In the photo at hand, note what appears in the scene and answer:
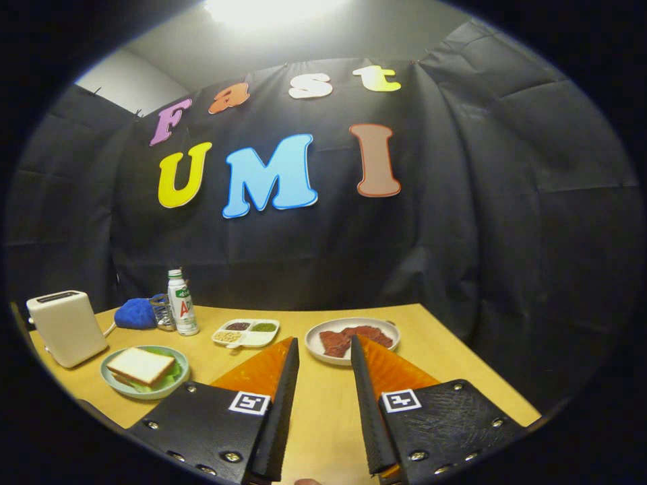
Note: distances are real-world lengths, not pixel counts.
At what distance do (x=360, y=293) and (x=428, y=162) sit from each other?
56.3 centimetres

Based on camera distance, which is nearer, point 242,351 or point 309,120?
point 242,351

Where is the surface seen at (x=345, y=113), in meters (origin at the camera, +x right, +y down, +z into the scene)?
(0.078, -0.555, 0.689)

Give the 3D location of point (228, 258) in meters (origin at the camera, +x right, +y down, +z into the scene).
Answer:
(-0.331, 0.060, 0.715)

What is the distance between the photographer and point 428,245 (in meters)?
0.658

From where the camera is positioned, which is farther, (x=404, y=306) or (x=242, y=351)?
(x=404, y=306)

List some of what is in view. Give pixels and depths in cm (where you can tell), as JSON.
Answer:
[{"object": "white round plate", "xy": [337, 357], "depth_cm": 34.8}, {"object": "wooden table", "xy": [321, 417]}, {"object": "pale green plate", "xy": [128, 390]}, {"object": "leafy greens", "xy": [172, 372], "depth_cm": 24.6}, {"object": "white divided tray", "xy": [245, 333], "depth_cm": 48.6}, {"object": "upright white bottle", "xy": [183, 303], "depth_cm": 46.4}]

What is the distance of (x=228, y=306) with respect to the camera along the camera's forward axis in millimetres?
712

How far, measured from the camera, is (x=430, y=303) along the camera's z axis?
65.0 centimetres

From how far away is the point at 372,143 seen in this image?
67.3 centimetres

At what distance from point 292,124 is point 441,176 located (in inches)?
22.47

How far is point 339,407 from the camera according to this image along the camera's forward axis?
0.217 metres

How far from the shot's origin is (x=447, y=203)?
634 millimetres

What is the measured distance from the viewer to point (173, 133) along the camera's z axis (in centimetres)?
78.9

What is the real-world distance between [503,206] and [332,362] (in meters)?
0.686

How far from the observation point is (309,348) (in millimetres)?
369

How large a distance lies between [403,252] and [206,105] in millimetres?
1192
